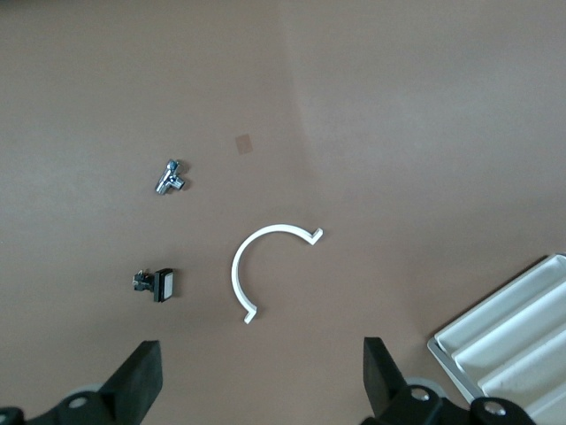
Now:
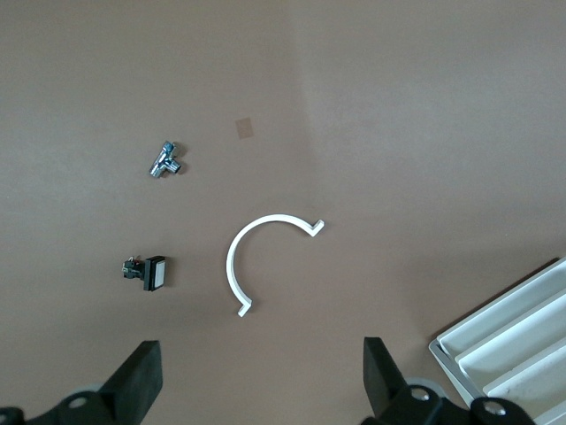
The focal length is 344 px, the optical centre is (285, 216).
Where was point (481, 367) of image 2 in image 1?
[476, 362]
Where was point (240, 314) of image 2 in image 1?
[246, 321]
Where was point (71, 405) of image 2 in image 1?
on the gripper
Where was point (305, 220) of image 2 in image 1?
[305, 229]
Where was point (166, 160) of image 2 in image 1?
[171, 178]
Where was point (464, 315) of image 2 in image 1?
[460, 313]
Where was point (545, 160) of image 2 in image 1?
[530, 164]
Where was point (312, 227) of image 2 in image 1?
[312, 235]
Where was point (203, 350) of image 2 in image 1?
[212, 356]
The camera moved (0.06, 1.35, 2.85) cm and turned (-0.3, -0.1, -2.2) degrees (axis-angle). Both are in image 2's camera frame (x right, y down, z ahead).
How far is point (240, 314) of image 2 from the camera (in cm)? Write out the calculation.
Same point in image 1: (246, 321)
Lens distortion: small
Without the rotation = (246, 321) rotated by (0.3, 0.1, 2.2) degrees = (243, 317)
Parallax in x = 243 - 240 = 3 px, too small to triangulate
Estimated depth ~ 54.1 cm
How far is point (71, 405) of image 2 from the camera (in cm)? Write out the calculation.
Same point in image 1: it moves with the camera, so can't triangulate
Estimated depth ~ 10.2 cm
